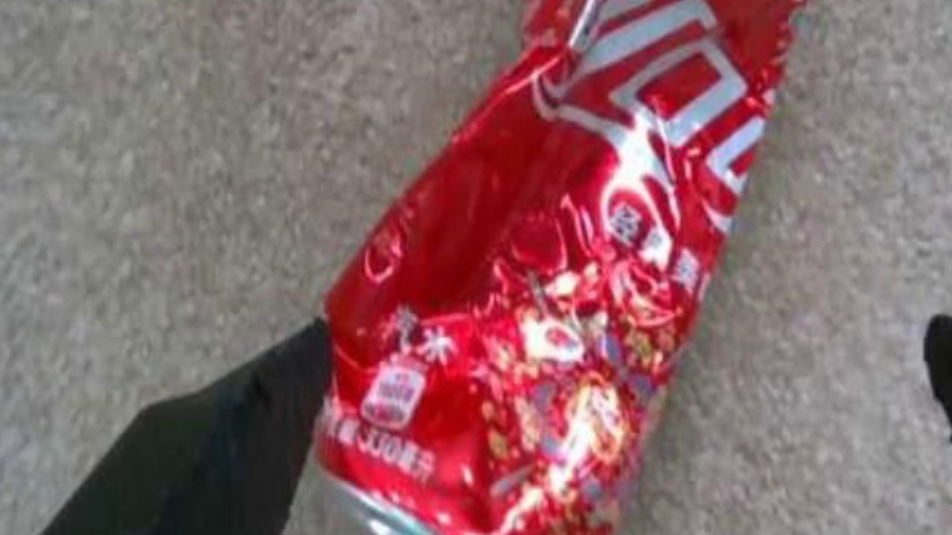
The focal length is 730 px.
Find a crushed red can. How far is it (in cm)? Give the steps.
Location: (574, 245)
Edges: (452, 136), (724, 243)
Apparent size = sqrt((724 - 452)**2 + (243 - 136)**2) = 292 px
Real size ~ 6.7 cm
Depth = focal length * real size / apparent size = 730 * 6.7 / 292 = 16.8 cm
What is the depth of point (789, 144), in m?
0.200
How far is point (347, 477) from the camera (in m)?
0.143
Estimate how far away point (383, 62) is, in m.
0.191
